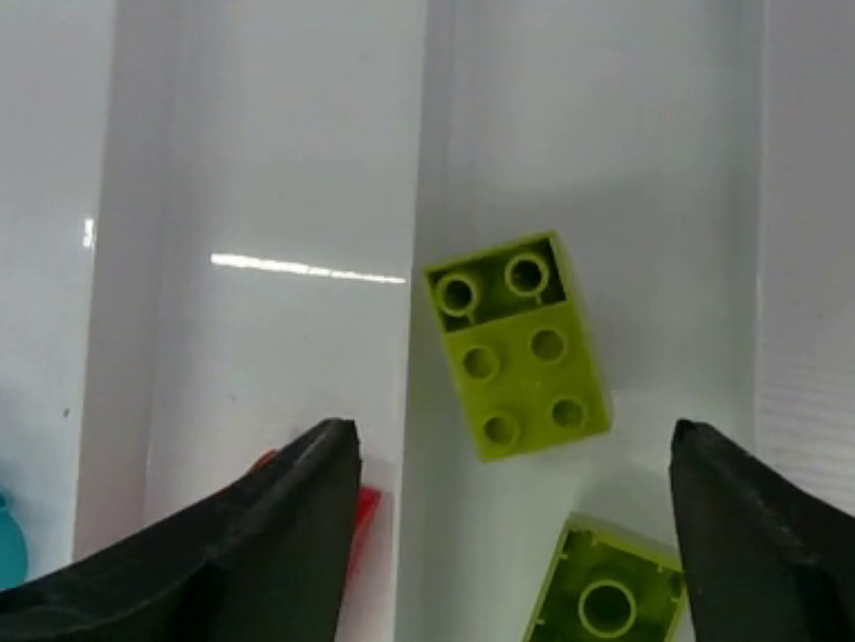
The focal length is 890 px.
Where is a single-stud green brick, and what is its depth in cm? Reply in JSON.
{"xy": [598, 627], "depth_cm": 20.4}
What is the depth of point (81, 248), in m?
0.25
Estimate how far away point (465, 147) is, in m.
0.23
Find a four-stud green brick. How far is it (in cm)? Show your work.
Position in the image: (519, 349)
Opposite edges: (489, 250), (548, 448)
Size in the image = √((548 − 489)² + (448 − 250)²) = 207 px
Physical size ≈ 4.9 cm
Depth = focal length × physical size ÷ size in the image = 890 × 4.9 ÷ 207 = 21.1 cm
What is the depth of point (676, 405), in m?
0.23
